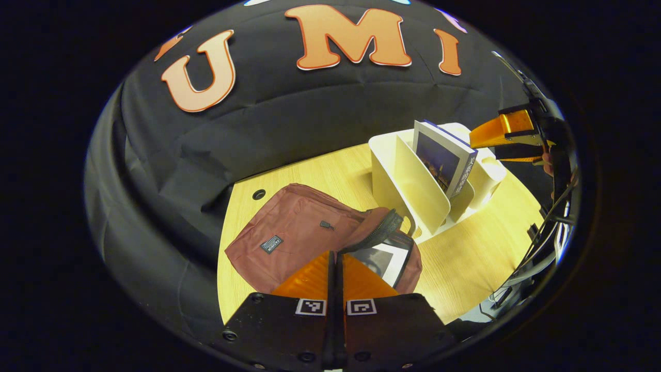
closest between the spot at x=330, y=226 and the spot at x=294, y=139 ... The spot at x=330, y=226.
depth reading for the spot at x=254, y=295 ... 66 mm.
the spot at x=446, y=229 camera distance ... 334 mm.
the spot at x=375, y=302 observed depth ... 64 mm.
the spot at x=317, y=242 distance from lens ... 332 mm.
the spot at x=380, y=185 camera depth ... 390 mm.
